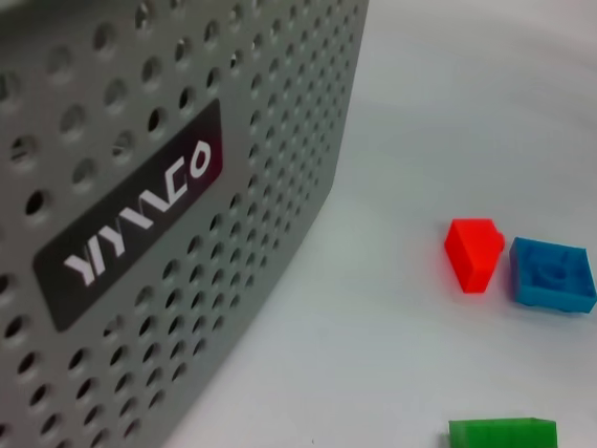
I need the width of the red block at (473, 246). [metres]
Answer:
0.02 m
